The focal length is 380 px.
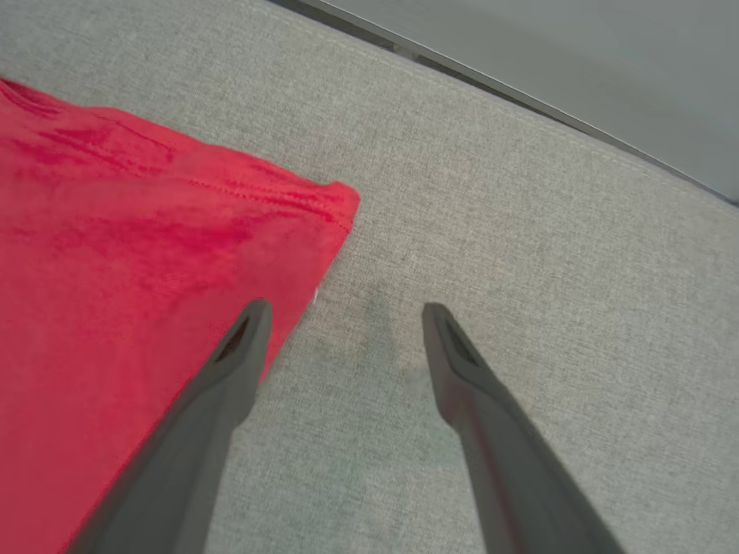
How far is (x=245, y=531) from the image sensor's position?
159 millimetres

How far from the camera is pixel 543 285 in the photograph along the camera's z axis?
7.49 inches

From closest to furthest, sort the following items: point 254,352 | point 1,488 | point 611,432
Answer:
point 254,352, point 1,488, point 611,432

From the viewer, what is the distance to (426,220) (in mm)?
180

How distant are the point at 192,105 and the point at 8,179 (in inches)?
3.33

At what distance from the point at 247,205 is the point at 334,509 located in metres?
0.14

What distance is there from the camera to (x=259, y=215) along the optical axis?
6.30 inches

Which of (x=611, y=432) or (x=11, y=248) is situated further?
(x=611, y=432)

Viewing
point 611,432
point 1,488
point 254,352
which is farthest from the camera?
point 611,432

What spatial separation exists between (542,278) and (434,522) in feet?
0.41

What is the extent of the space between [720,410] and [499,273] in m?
0.14

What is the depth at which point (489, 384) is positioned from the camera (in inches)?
3.17

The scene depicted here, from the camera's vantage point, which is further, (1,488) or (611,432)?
(611,432)

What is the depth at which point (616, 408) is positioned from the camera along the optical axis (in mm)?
196

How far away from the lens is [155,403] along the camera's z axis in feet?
0.48

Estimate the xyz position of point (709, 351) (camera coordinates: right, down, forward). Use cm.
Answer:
(17.7, 3.9, 21.0)

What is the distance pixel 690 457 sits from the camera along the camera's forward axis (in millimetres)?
206

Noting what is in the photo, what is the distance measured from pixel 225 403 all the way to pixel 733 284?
266 millimetres

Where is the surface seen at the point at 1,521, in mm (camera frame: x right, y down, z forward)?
(-149, 100, 132)

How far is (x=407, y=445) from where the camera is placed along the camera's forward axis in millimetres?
173

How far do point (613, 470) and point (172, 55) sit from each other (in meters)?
0.29

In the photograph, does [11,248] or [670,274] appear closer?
[11,248]

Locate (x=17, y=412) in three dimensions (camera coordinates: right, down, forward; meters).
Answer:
(-0.143, 0.055, 0.136)
